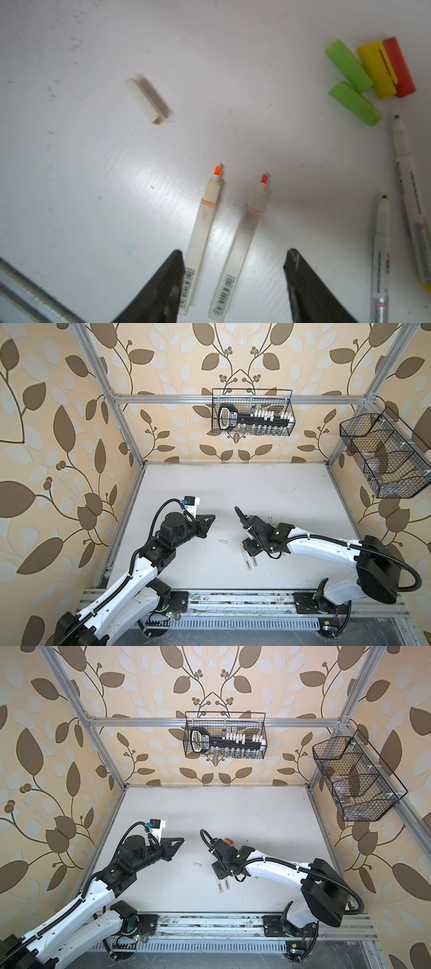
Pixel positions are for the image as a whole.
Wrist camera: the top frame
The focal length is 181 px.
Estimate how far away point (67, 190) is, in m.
0.16
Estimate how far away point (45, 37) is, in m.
0.16
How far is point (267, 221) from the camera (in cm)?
15.2
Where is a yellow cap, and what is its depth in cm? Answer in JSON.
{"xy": [376, 70], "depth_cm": 13.4}
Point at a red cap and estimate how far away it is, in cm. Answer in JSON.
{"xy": [399, 66], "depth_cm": 13.1}
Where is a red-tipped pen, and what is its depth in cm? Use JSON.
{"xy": [245, 240], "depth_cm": 15.4}
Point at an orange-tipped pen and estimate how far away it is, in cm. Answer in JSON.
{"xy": [203, 237], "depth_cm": 14.9}
